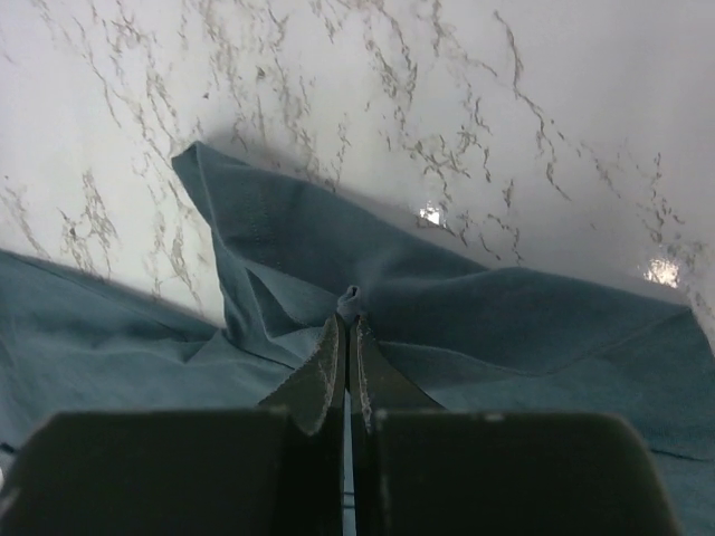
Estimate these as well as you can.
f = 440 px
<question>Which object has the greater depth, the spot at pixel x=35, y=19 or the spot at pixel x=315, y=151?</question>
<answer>the spot at pixel x=35, y=19</answer>
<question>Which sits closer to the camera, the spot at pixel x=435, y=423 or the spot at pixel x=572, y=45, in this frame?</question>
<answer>the spot at pixel x=435, y=423</answer>
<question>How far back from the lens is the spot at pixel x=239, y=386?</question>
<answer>25.3 cm</answer>
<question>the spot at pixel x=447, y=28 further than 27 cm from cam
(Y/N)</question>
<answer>N</answer>
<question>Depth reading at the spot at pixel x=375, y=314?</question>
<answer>18.4 cm</answer>
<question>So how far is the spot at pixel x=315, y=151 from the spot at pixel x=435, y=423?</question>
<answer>18.0 cm</answer>
